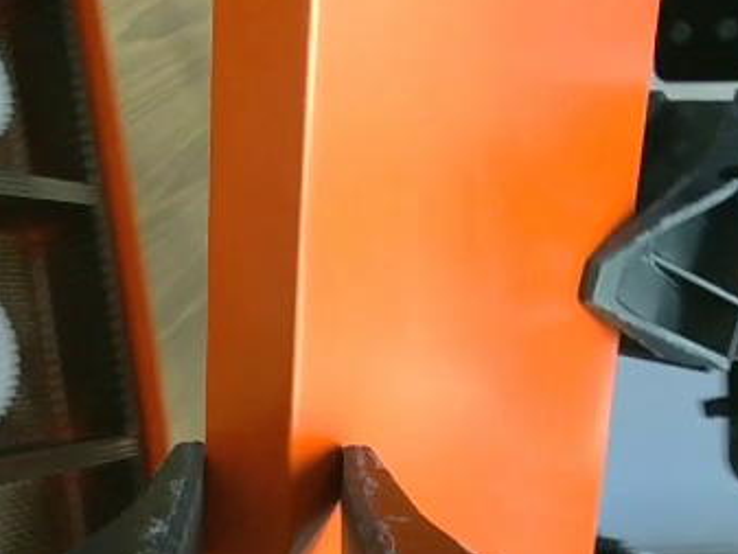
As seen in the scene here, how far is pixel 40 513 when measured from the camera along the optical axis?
0.327 m

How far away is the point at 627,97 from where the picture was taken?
26.7 centimetres

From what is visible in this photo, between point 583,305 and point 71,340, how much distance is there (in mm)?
210

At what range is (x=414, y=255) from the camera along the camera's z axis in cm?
15.6

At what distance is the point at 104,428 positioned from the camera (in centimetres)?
34.0

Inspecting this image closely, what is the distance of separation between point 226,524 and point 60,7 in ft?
0.962

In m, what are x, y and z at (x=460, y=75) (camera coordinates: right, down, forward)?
(0.017, -0.037, 0.166)

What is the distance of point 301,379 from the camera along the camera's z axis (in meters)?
0.128

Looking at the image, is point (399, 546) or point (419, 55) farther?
point (419, 55)

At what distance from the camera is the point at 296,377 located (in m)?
0.127

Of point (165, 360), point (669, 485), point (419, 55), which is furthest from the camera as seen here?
point (669, 485)

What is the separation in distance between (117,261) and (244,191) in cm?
23.8

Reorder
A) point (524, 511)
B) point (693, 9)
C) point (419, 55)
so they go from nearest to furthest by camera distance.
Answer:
point (419, 55) < point (524, 511) < point (693, 9)

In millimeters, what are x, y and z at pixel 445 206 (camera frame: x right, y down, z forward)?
(14, -13, 166)

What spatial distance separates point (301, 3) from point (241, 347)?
4.9cm

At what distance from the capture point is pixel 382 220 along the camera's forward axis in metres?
0.144

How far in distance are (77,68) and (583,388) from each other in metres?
0.239

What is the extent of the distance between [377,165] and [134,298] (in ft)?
0.752

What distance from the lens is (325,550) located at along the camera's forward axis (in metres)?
0.139

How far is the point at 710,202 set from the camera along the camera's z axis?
0.952 feet

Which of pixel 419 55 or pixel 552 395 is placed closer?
pixel 419 55

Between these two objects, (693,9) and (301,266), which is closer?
(301,266)

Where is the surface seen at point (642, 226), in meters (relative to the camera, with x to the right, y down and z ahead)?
(0.083, -0.015, 0.273)
